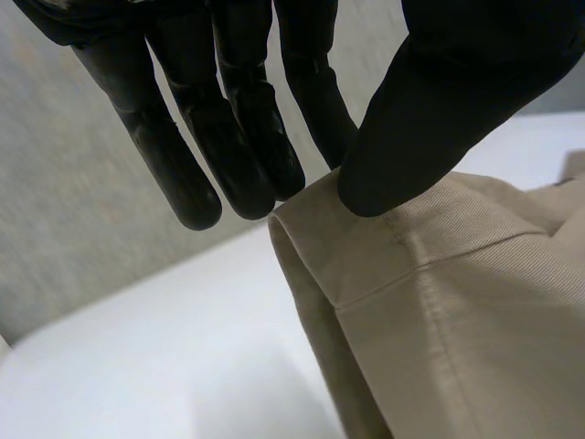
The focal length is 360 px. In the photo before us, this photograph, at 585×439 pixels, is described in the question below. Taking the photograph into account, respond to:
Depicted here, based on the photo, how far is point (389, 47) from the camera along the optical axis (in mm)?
810

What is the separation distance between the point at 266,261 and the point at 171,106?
343mm

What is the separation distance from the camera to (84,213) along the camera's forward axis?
66.1 centimetres

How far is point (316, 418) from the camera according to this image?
0.355m

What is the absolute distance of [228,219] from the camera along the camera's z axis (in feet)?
2.494

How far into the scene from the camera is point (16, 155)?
0.607 m

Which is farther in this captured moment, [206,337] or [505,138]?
[505,138]

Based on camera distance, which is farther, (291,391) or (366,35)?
(366,35)

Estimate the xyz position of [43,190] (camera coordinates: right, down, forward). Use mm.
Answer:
(-444, -57, 632)

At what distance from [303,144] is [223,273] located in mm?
332

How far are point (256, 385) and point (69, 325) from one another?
1.413ft

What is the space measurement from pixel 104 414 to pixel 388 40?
86.6 centimetres

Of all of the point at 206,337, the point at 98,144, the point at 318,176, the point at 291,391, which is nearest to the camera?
the point at 291,391

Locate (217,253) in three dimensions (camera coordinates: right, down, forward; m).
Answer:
(-0.155, 0.063, 0.729)

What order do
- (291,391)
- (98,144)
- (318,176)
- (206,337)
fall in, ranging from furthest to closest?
(318,176)
(98,144)
(206,337)
(291,391)

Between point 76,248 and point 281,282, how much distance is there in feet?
1.321

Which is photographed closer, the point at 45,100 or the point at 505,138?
the point at 45,100

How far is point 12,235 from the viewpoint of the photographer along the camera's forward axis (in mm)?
629

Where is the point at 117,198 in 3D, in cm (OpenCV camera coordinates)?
(-33.3, -4.6, 67.6)

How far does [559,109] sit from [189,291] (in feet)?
3.276

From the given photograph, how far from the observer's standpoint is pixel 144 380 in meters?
0.452

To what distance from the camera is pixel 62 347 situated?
57.6 centimetres

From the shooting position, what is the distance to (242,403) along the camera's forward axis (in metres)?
0.389
